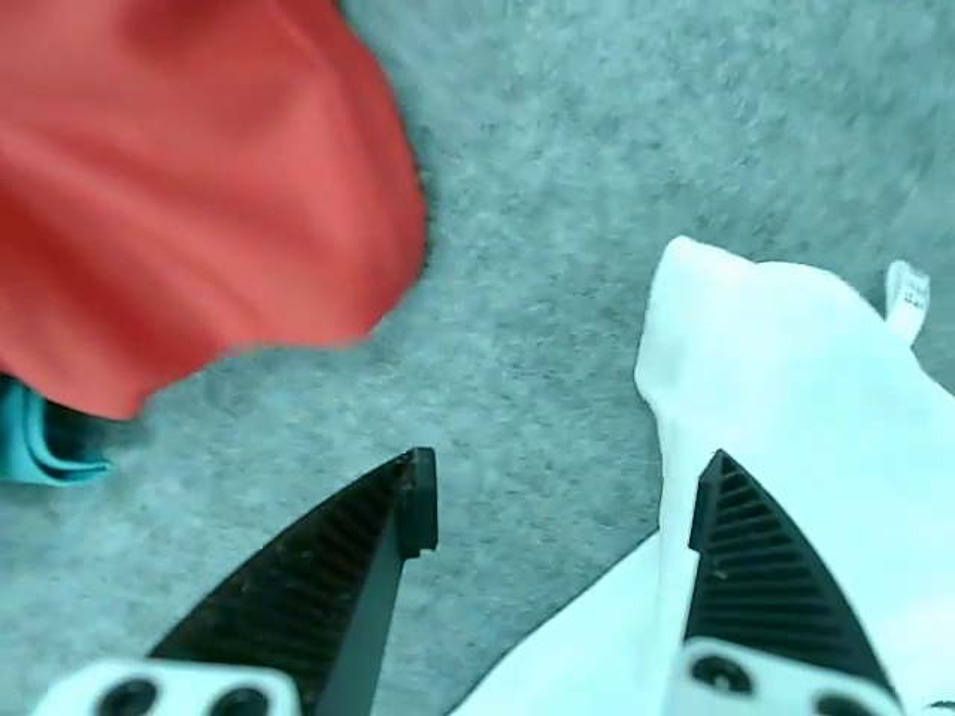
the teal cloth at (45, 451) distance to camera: 15 cm.
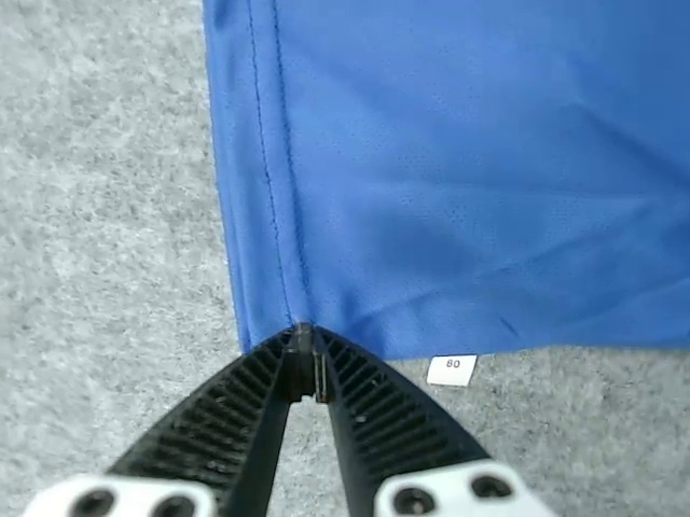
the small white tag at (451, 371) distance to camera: 16 cm.
